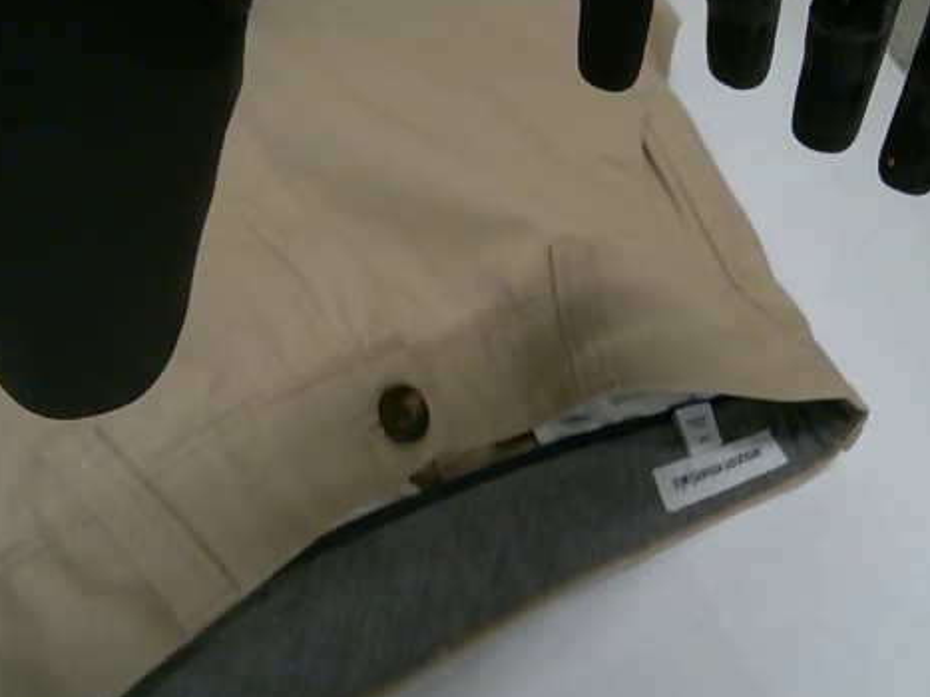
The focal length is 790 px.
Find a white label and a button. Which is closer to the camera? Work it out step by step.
White label: pixel (721, 468), depth ≈ 31.5 cm
Button: pixel (403, 413), depth ≈ 23.9 cm
Comparison: 23.9 < 31.5
Closer: button
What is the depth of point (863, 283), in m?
0.456
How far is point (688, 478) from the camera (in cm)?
30.3
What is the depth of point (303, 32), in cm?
31.2
